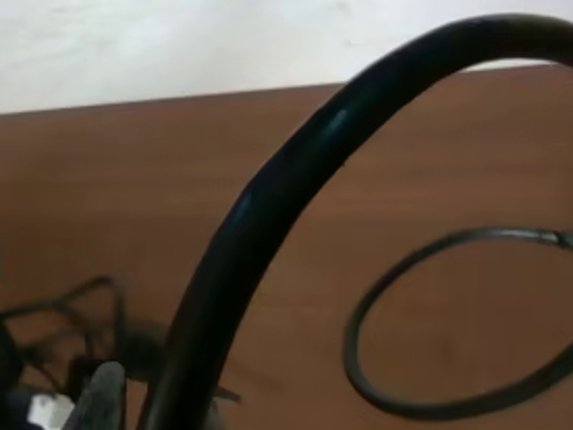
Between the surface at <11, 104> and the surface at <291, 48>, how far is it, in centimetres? The segment joining the surface at <291, 48> and the surface at <11, 104> has a length of 36.5cm.
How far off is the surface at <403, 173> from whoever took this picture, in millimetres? The surface at <403, 173> is at a depth of 609mm.
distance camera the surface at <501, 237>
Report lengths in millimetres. The depth of the surface at <501, 237> is 559mm.
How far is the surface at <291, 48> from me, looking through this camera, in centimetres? In this image, the depth of the surface at <291, 48> is roughly 64.2cm.
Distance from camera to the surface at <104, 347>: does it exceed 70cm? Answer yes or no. No
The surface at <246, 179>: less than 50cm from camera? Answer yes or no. No
